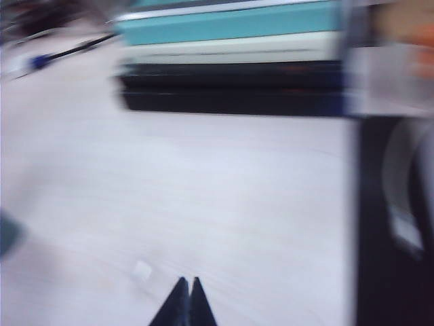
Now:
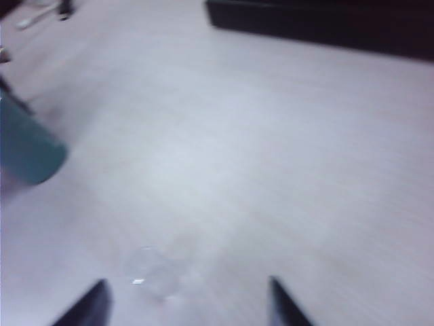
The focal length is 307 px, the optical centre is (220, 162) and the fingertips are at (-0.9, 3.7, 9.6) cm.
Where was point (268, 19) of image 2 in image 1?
[171, 102]
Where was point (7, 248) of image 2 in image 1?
out of view
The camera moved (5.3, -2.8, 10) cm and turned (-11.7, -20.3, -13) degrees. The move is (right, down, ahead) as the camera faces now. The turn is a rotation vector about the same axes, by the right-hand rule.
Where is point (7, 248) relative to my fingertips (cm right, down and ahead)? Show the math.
Match in image 1: out of view, so can't triangulate
Estimated depth ≈ 23.7 cm
Right of the camera = (x - centre x) · depth / focal length = (7 - 220) · 23.7 / 307 = -16.4 cm
Down from the camera = (y - centre y) · depth / focal length = (248 - 162) · 23.7 / 307 = 6.6 cm
Offset = (right, down, depth) - fingertips = (-16.4, 6.6, 23.7) - (-0.9, 3.7, 9.6) = (-15.5, 2.9, 14.1) cm
Between the fingers? no
